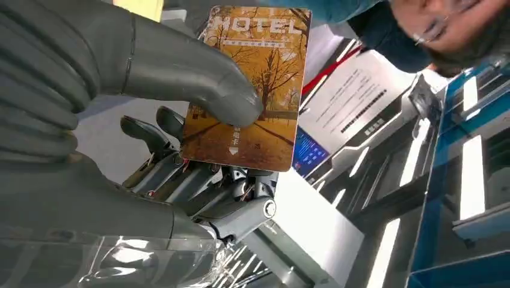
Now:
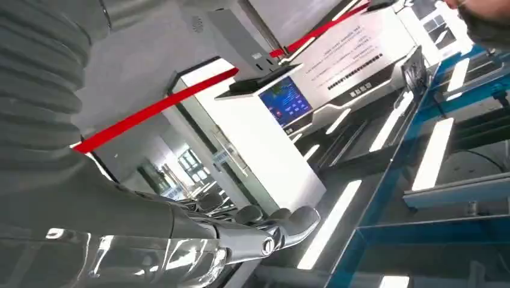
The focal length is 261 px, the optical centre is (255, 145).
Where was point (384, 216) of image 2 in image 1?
[437, 256]
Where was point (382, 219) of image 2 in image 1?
[436, 259]
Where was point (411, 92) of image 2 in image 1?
[426, 119]
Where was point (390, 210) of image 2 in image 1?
[442, 247]
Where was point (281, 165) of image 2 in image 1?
[309, 217]
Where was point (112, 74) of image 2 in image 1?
[131, 152]
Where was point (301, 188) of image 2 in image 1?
[335, 237]
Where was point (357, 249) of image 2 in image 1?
out of view
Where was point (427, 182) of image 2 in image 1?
[475, 208]
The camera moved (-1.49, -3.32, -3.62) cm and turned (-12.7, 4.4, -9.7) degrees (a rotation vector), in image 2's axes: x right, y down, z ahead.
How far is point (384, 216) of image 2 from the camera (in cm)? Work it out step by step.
Same point in image 1: (437, 256)
Lens distortion: small
Corrected for the turn = (437, 256) rotated by (12.7, -4.4, 9.7) degrees = (383, 213)
Parallax in y = 213 - 216 = -3 px, too small to triangulate
Depth by eye ~ 258.9 cm
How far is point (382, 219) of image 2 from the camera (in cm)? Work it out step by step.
Same point in image 1: (436, 259)
Lens distortion: small
Corrected for the turn = (436, 259) rotated by (12.7, -4.4, 9.7) degrees = (381, 215)
Parallax in y = 215 - 219 = -4 px, too small to triangulate
Depth by eye ~ 258.2 cm
